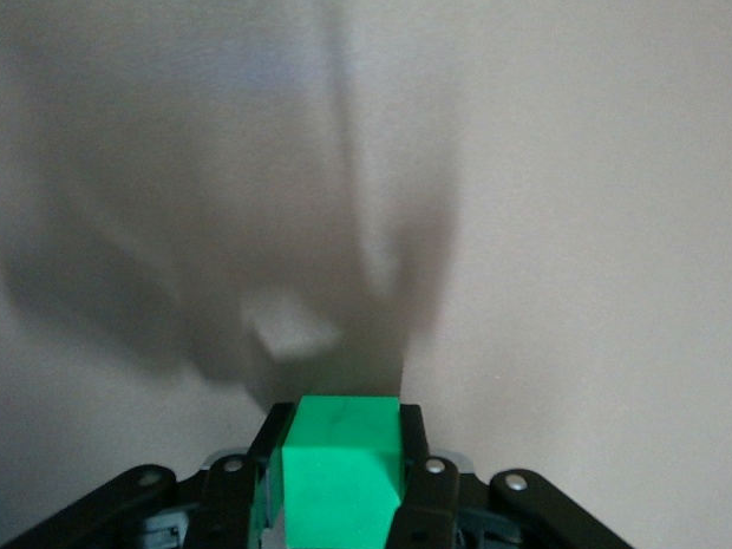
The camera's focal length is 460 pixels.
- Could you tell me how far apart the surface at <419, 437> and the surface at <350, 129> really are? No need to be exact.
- 9 cm.
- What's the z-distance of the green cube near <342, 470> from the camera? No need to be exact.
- 12 cm.
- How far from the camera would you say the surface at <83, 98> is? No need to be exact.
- 12 cm.
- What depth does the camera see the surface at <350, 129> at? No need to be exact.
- 13 cm.
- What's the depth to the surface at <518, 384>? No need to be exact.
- 17 cm.
